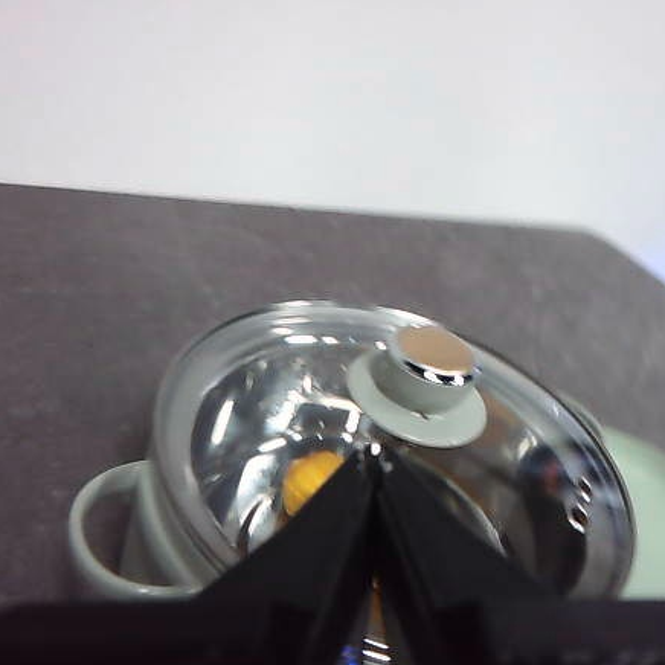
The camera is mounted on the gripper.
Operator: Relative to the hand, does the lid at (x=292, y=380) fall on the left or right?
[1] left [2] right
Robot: 1
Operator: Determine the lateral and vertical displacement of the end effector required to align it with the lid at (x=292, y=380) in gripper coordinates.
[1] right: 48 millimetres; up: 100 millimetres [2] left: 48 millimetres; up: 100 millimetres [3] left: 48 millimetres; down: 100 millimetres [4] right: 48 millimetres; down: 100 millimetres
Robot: 3
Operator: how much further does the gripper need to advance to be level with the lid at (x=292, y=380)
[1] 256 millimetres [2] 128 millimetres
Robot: 1
